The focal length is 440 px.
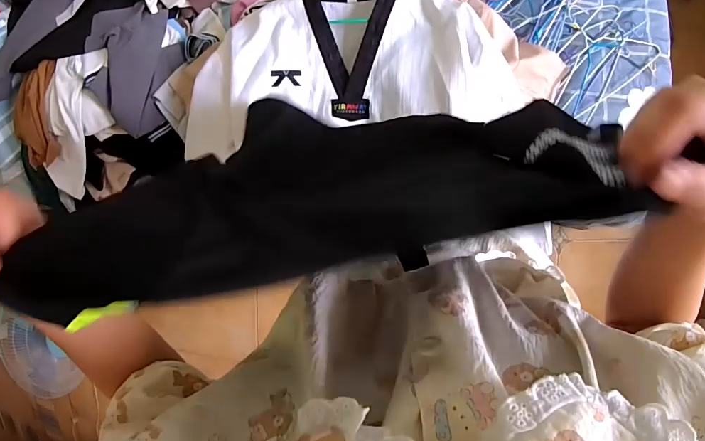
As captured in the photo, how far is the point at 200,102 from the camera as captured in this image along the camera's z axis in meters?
0.798

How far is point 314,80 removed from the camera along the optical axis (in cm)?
81.6

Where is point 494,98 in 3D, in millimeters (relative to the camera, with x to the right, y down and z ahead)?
(260, -219, 748)

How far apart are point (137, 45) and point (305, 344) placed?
0.826 metres

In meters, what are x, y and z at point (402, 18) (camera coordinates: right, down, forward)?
(0.096, -0.382, 0.768)

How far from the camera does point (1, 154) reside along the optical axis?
90.4 centimetres

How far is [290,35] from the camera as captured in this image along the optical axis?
0.791 meters

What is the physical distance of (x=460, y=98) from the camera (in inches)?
29.08

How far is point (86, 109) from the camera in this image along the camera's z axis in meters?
0.814

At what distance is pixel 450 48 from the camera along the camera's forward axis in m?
0.737

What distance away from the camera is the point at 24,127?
0.831 meters

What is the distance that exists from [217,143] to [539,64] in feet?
2.145

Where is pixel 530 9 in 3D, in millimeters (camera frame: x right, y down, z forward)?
(390, -448, 814)

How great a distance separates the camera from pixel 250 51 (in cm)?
77.7
